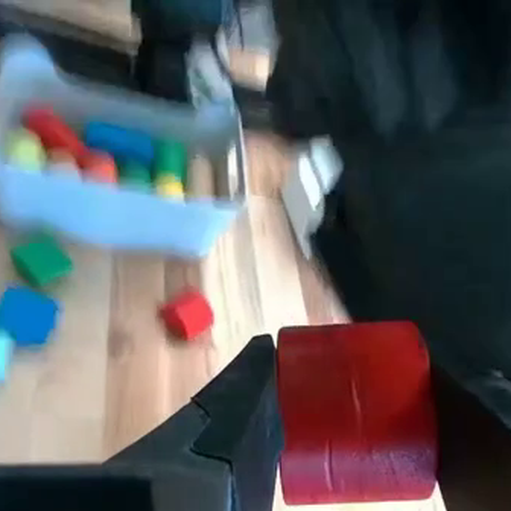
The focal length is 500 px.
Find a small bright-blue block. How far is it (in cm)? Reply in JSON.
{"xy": [28, 311], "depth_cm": 33.6}
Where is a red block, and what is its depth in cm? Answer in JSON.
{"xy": [359, 457], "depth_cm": 9.0}
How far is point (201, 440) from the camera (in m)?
0.06
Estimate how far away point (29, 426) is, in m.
0.31
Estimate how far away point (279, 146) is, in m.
0.60
